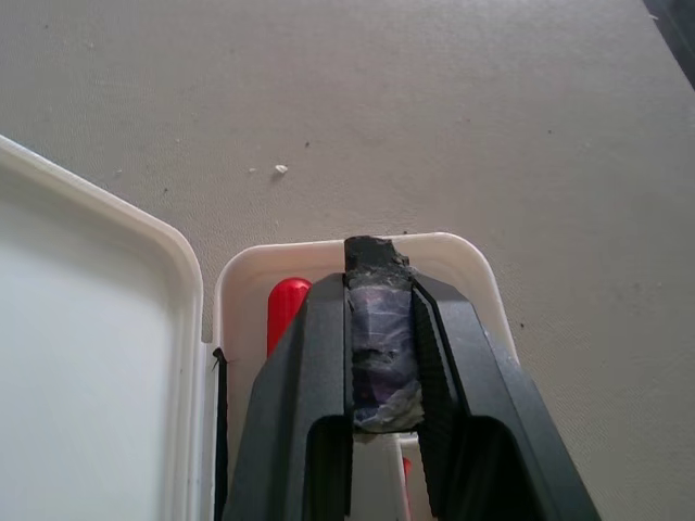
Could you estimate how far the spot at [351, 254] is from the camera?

I'd estimate 3.8 in.

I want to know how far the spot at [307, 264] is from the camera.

About 5.8 in from the camera.

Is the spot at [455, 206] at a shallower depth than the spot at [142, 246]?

No

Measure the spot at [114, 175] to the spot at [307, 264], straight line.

Just about 3.2 in.

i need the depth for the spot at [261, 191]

6.5 in or so.

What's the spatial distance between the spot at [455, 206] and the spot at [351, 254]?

Approximately 3.3 in.

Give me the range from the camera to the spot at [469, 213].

It's roughly 6.6 in from the lens.

